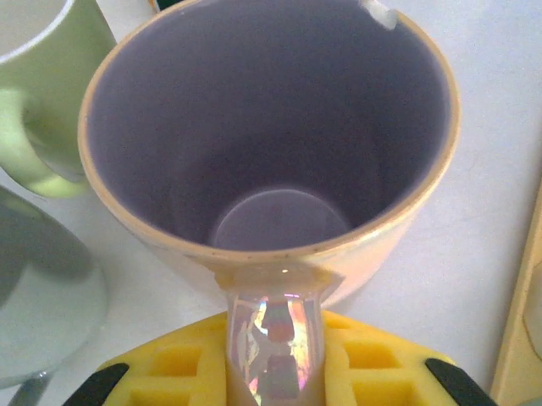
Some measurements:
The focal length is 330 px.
Straight-line distance, point x=303, y=337 to the green mug seen at x=41, y=93: 14 centimetres.
As far as I can tell, the green mug seen at x=41, y=93 is 13 centimetres from the camera.
Seen from the camera, point x=399, y=326 lies further off than point x=44, y=22 by about 3 centimetres.
Of point x=423, y=166 and point x=518, y=270, nearest the camera position is point x=423, y=166.
The distance between the lens and point x=411, y=81 is 9 centimetres.
The z-distance from the camera to point x=303, y=337 is 6 centimetres.
Point x=299, y=293 appears at a camera distance of 6 centimetres.
